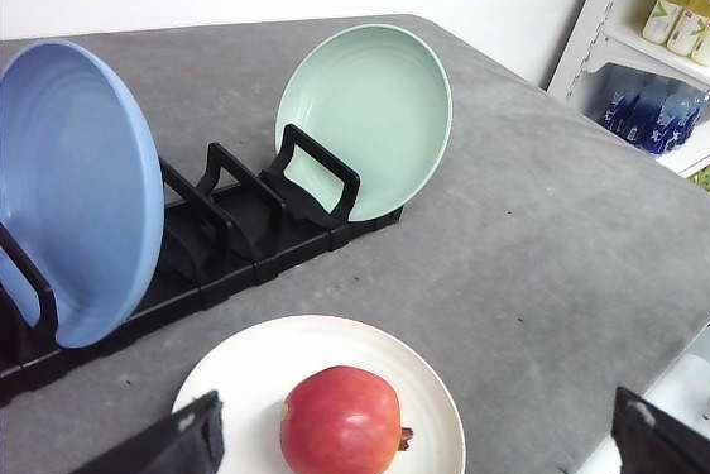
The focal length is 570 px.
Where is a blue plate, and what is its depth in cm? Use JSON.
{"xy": [81, 196], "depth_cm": 41.2}
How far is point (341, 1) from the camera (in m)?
1.105
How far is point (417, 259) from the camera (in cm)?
60.5
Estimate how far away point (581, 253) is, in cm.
69.5
